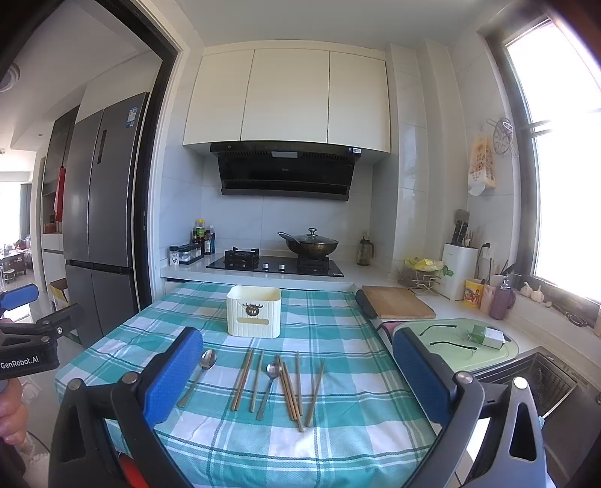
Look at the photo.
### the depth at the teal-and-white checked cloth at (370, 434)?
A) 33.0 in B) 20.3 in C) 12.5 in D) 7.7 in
C) 12.5 in

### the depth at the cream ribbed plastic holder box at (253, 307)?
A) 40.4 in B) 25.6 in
B) 25.6 in

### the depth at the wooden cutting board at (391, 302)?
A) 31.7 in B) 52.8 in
A) 31.7 in

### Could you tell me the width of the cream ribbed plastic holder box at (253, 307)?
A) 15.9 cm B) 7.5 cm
A) 15.9 cm

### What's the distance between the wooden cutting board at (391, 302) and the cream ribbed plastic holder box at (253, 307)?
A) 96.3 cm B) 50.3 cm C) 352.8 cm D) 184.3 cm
B) 50.3 cm

